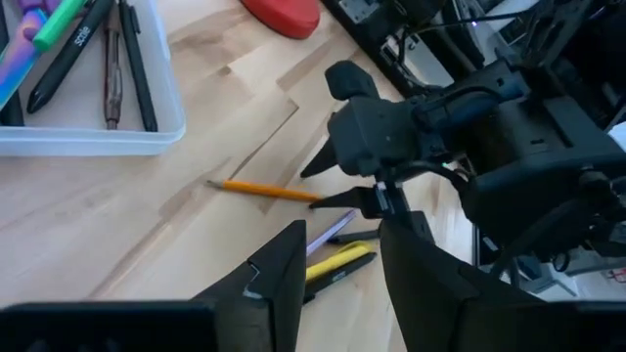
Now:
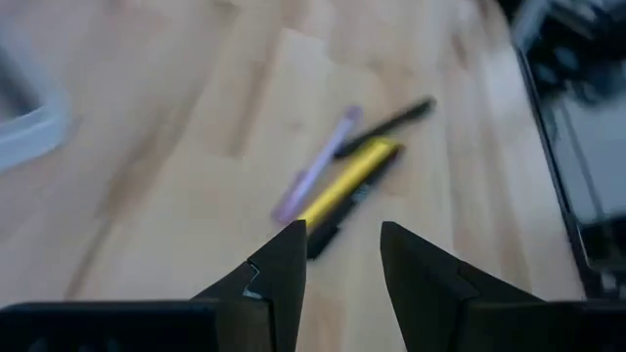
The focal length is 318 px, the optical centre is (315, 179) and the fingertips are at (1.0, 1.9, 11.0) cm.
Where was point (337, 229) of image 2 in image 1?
[314, 295]
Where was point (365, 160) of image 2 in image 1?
[348, 253]
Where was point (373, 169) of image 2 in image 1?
[351, 260]
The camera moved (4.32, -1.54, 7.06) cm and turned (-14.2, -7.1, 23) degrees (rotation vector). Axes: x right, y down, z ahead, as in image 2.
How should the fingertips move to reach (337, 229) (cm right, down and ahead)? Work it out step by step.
In image 1: (314, 295)
Lens distortion: small
With the camera's turn undone = (314, 295) rotated by (14.2, 7.1, -23) degrees = (380, 198)
Shift in x = 380 − 337 = 43 px
Pixels from centre = 380 − 315 = 65 px
Depth = (focal length × move right − pixels from centre × move ahead) / shift = (318 × 4.32 − 65 × 7.06) / 43 = (1373.76 − 458.9) / 43 = 914.86 / 43 = 21.3 cm
Right of the camera = (x − centre x) × depth / focal length = (337 − 315) × 21.3 / 318 = 1.5 cm
Down from the camera = (y − centre y) × depth / focal length = (229 − 179) × 21.3 / 318 = 3.3 cm
Offset = (right, down, depth) − fingertips = (1.5, 3.3, 21.3) − (1.0, 1.9, 11.0) = (0.5, 1.4, 10.3) cm
Would closing now pinch that exact spot? no
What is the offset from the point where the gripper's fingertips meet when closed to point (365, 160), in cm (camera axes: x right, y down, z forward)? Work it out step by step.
In image 1: (348, 253)
Lens distortion: small
With the camera's turn undone = (348, 253) rotated by (14.2, 7.1, -23) degrees = (398, 149)
Shift in x = 398 − 365 = 33 px
Pixels from centre = 398 − 315 = 83 px
Depth = (focal length × move right − pixels from centre × move ahead) / shift = (318 × 4.32 − 83 × 7.06) / 33 = (1373.76 − 585.98) / 33 = 787.78 / 33 = 23.9 cm
Right of the camera = (x − centre x) × depth / focal length = (365 − 315) × 23.9 / 318 = 3.8 cm
Down from the camera = (y − centre y) × depth / focal length = (160 − 179) × 23.9 / 318 = -1.4 cm
Offset = (right, down, depth) − fingertips = (3.8, -1.4, 23.9) − (1.0, 1.9, 11.0) = (2.8, -3.3, 12.9) cm
Would closing now pinch that exact spot? no
